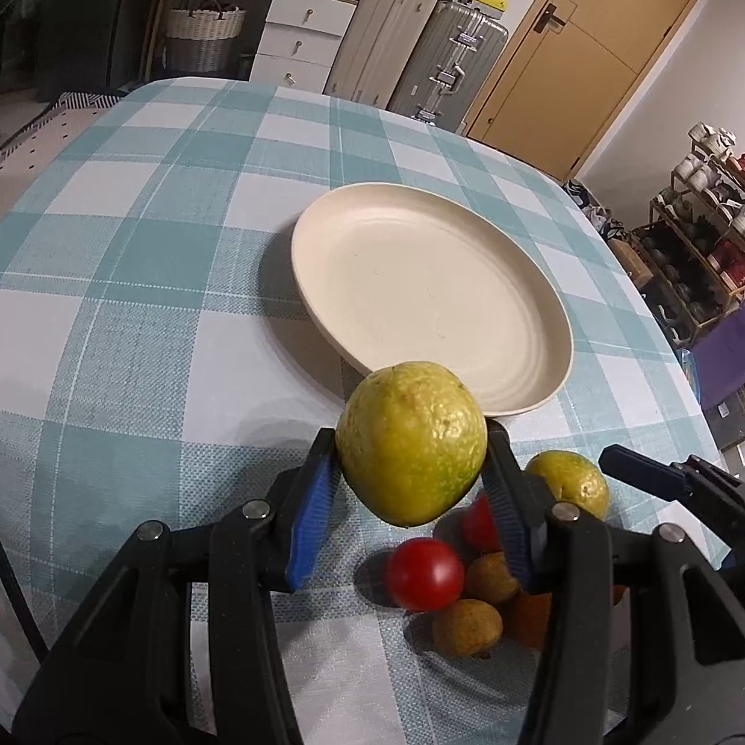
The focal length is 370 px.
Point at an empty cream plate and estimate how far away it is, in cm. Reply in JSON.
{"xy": [360, 255], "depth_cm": 23.9}
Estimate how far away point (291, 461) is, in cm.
14.9
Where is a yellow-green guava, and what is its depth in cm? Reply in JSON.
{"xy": [411, 441], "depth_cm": 9.4}
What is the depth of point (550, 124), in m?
2.057
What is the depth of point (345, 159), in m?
0.327
